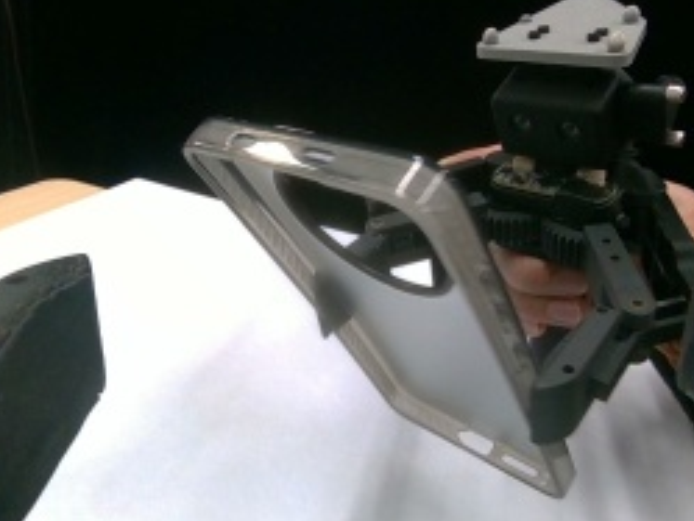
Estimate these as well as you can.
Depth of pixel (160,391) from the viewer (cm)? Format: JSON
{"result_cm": 31.5}

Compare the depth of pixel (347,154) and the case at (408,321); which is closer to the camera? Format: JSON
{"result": "pixel (347,154)"}

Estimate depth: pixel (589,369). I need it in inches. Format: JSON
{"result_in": 6.6}

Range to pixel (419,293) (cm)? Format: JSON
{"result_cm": 16.4}

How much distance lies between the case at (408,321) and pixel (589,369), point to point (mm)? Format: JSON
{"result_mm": 52}

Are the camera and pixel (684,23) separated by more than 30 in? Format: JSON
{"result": true}

